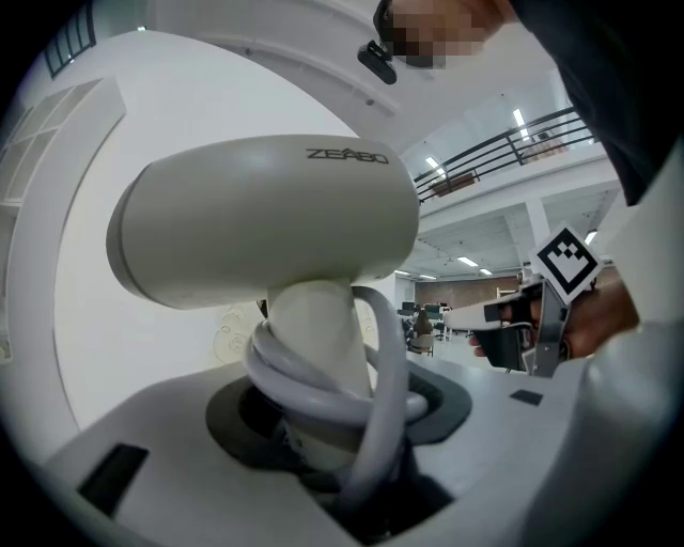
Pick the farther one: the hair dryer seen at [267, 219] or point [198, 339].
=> Point [198, 339] is more distant.
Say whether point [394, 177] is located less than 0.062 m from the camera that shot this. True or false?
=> False
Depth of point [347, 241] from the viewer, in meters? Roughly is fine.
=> It's 0.08 m away.
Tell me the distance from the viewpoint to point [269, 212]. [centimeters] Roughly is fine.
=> The depth is 6 cm.
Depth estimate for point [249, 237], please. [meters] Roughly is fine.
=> I'd estimate 0.06 m.
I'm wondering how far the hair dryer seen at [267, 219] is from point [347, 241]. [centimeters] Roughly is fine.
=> I'd say 4 cm.
